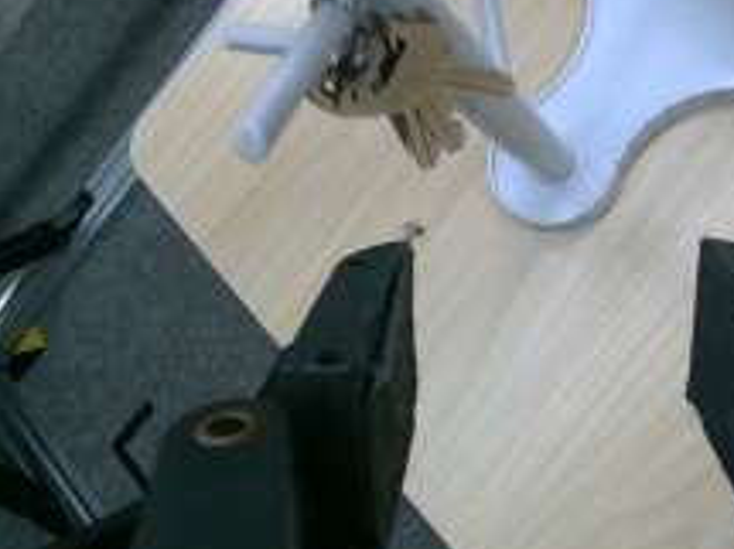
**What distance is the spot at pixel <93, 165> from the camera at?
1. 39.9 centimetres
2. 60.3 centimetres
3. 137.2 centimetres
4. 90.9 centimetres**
3. 137.2 centimetres

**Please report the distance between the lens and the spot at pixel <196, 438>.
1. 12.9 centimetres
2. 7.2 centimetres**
2. 7.2 centimetres

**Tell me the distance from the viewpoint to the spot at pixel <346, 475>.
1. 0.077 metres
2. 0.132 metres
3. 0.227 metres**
1. 0.077 metres

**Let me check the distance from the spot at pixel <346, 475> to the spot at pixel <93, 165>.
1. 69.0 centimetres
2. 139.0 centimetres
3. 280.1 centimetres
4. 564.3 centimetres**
2. 139.0 centimetres

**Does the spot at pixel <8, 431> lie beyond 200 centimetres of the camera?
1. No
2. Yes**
1. No

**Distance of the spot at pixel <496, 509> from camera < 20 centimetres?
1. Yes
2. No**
2. No

